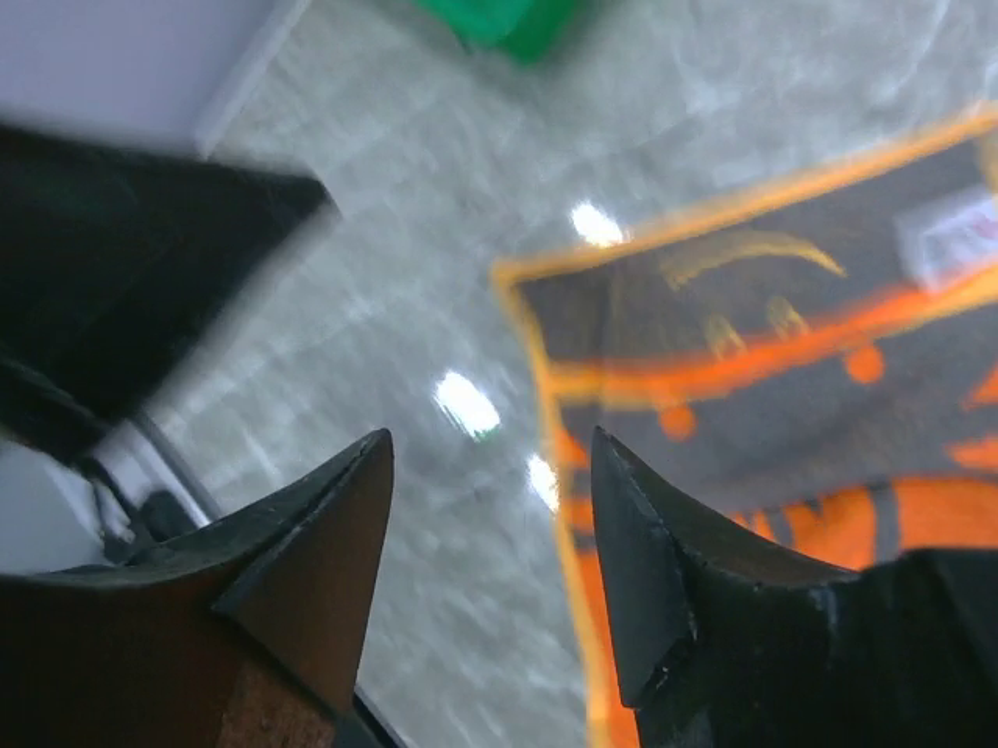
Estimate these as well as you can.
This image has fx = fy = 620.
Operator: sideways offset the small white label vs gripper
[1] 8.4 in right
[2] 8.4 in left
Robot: [1]
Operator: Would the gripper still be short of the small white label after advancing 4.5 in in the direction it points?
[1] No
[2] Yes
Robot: [2]
